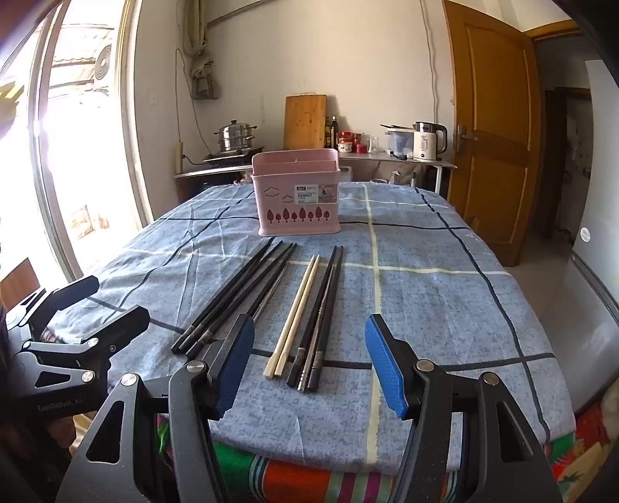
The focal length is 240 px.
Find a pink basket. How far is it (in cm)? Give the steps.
Pixel: (295, 184)
Endpoints: (256, 194), (337, 190)
Span in pixels = sqrt((337 - 256)^2 + (194 - 190)^2) = 81 px
True span: about 13.6 cm
Depth = focal length * true span / span in pixels = 240 * 13.6 / 81 = 40.3 cm
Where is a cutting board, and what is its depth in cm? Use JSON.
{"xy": [304, 117], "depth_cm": 149.6}
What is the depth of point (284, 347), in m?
0.208
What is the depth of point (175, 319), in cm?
23.7
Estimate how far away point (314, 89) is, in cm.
141.7
